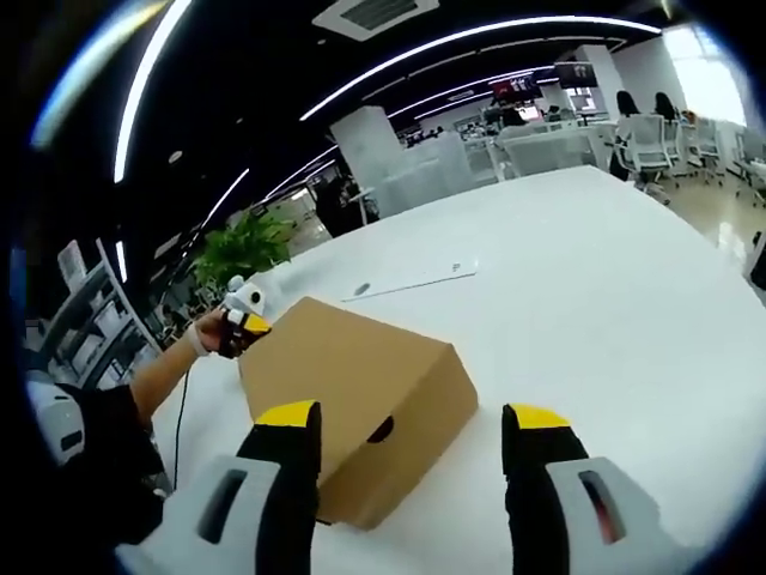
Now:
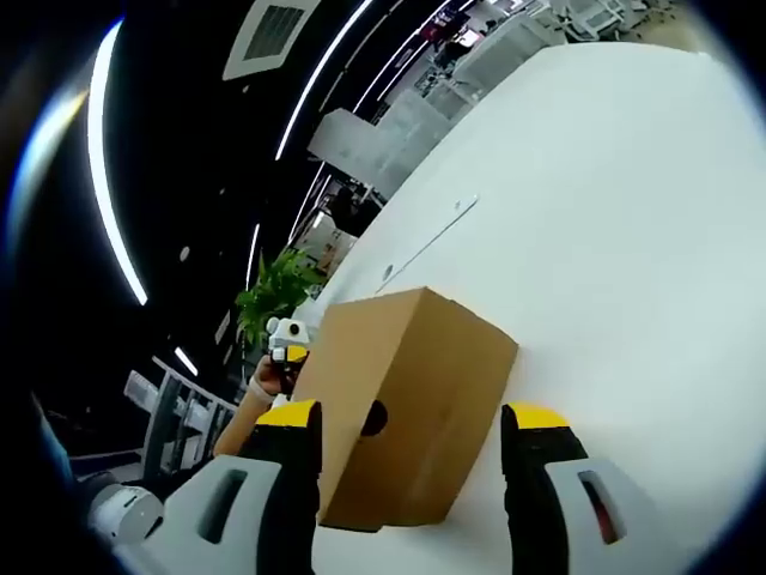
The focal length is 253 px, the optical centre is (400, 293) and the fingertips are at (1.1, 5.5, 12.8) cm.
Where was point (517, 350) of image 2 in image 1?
[478, 405]
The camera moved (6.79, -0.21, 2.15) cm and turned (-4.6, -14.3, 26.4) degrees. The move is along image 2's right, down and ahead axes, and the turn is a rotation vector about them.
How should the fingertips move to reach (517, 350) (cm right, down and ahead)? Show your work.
In image 1: (478, 405)
Lens distortion: too large to triangulate
Estimated depth ≈ 15.2 cm
Right of the camera ≈ 7.7 cm
Down from the camera ≈ 3.7 cm
From the fingertips = (right, down, depth) - fingertips = (7.7, 3.7, 15.2) - (1.1, 5.5, 12.8) = (6.6, -1.8, 2.4) cm
Between the fingers? no
